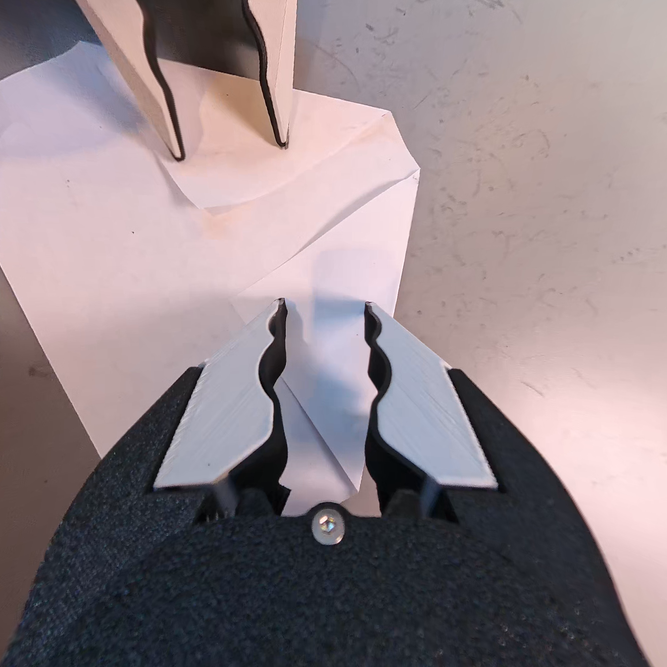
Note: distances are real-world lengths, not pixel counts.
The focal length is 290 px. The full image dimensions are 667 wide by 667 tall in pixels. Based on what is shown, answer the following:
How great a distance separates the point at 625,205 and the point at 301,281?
0.611 ft

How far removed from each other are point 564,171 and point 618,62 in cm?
7.7

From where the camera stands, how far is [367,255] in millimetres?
160

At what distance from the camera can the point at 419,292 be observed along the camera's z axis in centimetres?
15.9

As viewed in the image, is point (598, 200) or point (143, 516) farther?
point (598, 200)

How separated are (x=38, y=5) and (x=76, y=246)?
14.3 cm

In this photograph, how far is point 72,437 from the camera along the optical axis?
0.466ft

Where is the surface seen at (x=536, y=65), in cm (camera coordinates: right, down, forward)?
(11.8, -15.6, 17.6)

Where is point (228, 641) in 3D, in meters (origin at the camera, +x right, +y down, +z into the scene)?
(-0.014, 0.042, 0.039)

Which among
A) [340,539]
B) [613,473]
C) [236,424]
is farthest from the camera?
[613,473]

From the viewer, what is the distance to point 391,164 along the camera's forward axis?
166 mm

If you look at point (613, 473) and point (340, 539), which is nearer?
point (340, 539)

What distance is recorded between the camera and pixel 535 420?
0.154 meters

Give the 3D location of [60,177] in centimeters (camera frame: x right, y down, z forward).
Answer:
(-14.6, -8.4, 15.5)

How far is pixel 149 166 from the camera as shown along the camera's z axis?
0.159 metres

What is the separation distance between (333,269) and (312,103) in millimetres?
96

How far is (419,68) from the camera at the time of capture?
172 mm

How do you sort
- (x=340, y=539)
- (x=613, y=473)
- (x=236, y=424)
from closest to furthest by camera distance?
1. (x=340, y=539)
2. (x=236, y=424)
3. (x=613, y=473)

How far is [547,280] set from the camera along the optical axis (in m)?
0.163

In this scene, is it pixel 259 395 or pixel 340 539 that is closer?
pixel 340 539

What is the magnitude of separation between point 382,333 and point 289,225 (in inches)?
3.39

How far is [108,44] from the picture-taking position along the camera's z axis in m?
0.120

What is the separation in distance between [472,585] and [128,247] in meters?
0.188
